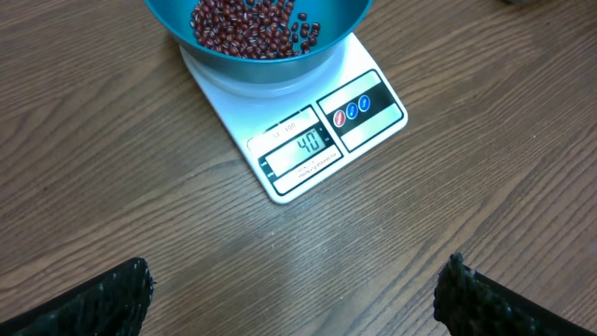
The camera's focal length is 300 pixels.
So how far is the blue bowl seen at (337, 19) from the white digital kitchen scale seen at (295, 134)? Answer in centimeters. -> 10.5
